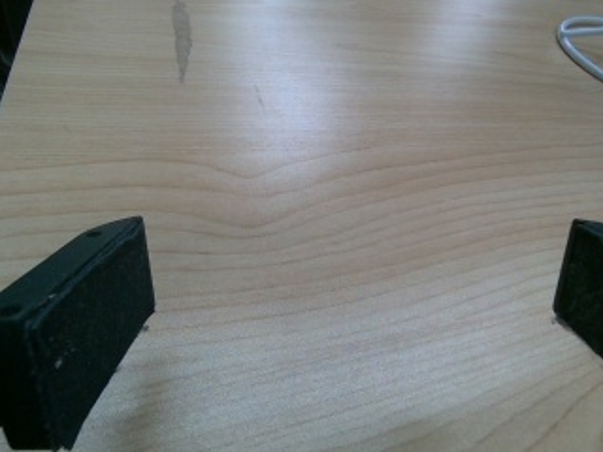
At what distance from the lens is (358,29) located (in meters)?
0.26

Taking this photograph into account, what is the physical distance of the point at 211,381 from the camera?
0.11 m

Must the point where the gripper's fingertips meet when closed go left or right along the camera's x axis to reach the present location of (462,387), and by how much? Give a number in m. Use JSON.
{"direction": "right", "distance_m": 0.035}

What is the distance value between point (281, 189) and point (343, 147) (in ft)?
0.13

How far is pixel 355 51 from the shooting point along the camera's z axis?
0.24 metres

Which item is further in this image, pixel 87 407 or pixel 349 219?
pixel 349 219

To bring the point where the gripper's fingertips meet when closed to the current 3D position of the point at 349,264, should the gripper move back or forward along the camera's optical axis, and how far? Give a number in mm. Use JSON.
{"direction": "forward", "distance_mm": 30}

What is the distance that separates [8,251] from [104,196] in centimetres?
3.3

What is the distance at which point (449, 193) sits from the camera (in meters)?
0.17

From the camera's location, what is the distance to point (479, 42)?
0.918 ft

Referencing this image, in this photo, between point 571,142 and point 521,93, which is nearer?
point 571,142

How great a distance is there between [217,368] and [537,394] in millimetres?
96

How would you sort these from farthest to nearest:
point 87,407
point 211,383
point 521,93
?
point 521,93 → point 211,383 → point 87,407

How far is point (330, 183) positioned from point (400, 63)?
0.391 feet

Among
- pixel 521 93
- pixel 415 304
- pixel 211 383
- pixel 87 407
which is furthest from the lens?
pixel 521 93

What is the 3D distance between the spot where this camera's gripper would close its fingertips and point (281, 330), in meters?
0.04

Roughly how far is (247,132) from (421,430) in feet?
0.43

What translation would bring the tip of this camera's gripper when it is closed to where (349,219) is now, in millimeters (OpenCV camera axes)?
(6, -5, 44)

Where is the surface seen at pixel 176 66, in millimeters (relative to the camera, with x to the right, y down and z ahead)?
(-61, -78, 200)

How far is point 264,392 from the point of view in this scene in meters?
0.11

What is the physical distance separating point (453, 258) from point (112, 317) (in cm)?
11.8

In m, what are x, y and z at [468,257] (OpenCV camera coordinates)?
(0.063, 0.012, 0.152)

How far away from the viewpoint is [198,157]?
0.536ft

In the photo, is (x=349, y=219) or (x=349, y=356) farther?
(x=349, y=219)

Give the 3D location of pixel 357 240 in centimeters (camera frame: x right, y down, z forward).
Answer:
(2.0, 0.5, 14.9)

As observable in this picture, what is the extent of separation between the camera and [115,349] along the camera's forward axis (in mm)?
80

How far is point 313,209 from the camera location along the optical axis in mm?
155
